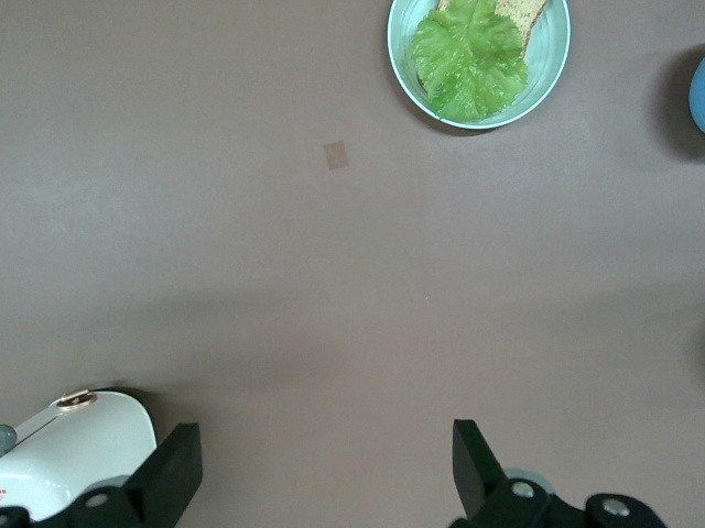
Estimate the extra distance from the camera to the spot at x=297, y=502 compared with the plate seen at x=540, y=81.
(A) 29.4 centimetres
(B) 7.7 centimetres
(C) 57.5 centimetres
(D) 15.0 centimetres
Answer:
(B) 7.7 centimetres
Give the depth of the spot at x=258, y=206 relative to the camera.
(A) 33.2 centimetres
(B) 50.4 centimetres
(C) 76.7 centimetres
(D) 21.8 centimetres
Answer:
(B) 50.4 centimetres
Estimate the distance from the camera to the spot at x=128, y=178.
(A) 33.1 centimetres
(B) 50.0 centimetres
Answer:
(B) 50.0 centimetres
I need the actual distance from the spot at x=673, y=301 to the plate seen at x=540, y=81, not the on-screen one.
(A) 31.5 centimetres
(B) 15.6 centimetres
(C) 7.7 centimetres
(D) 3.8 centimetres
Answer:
(A) 31.5 centimetres
